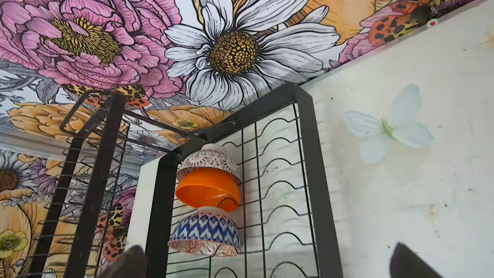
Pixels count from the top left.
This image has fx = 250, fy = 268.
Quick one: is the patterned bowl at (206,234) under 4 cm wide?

Nope

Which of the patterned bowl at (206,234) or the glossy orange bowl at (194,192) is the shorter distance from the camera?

patterned bowl

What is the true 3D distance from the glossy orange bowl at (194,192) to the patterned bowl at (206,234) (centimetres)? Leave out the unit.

11.1

